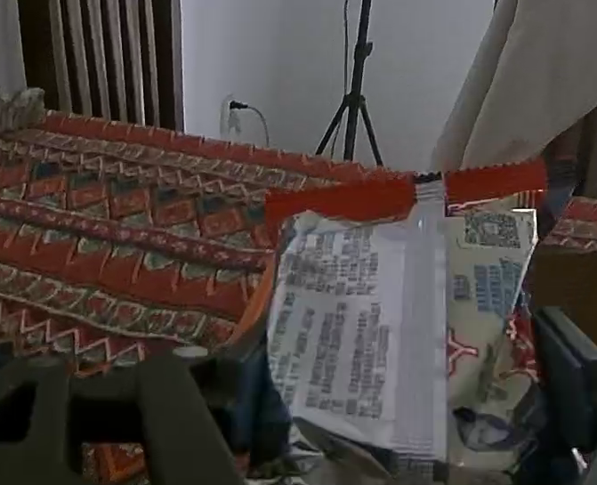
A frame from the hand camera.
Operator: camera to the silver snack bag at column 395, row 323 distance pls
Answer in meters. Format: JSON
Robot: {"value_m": 0.132}
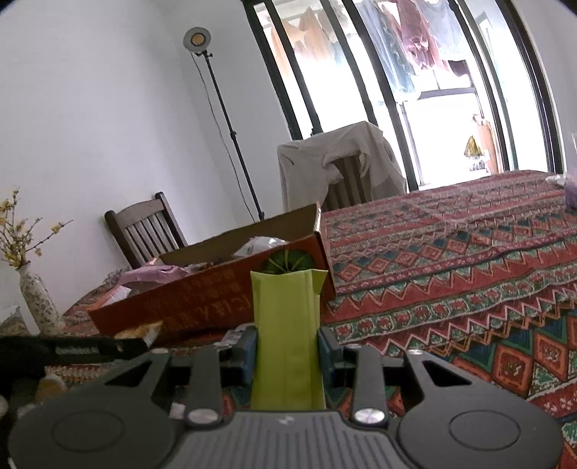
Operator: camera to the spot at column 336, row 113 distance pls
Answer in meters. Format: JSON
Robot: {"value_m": 1.948}
